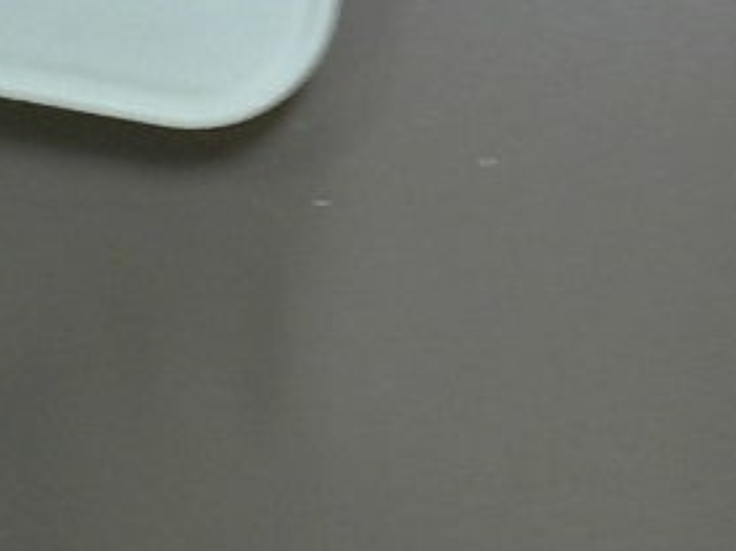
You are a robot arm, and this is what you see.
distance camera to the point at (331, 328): 295mm
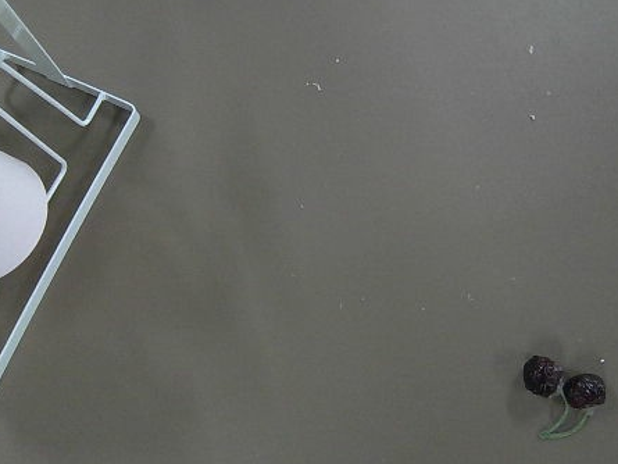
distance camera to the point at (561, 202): 453mm
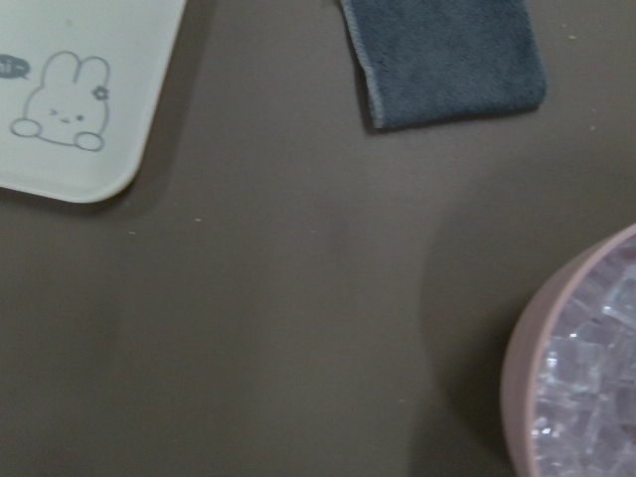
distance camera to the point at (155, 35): 310mm
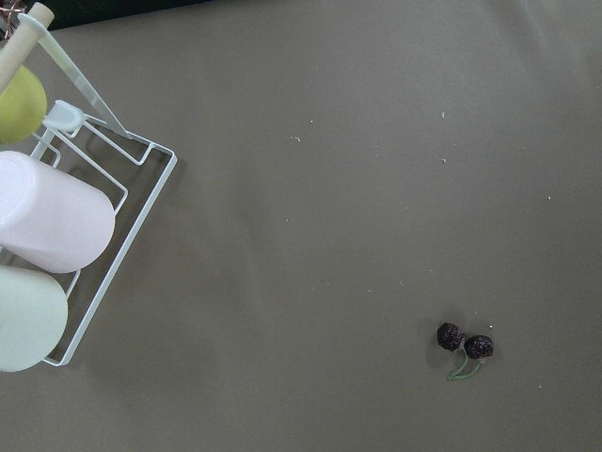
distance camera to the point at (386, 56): 503mm
